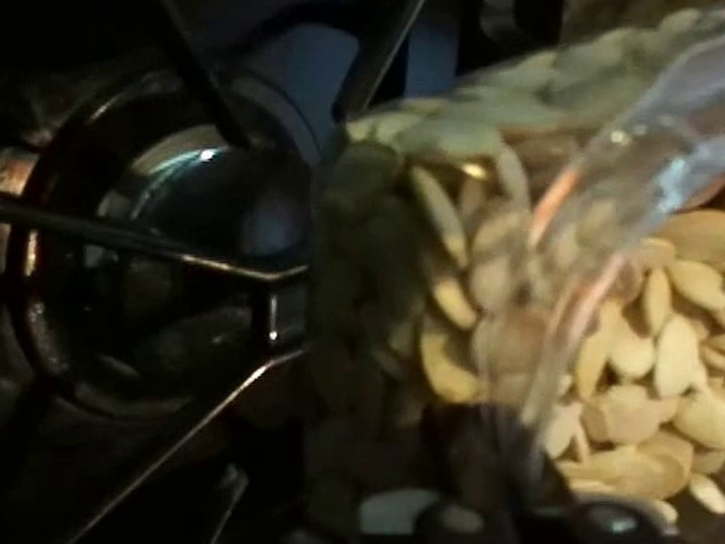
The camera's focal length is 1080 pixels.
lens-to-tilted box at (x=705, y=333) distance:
22.2 cm
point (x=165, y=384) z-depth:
32.8 cm
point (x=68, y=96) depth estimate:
27.6 cm
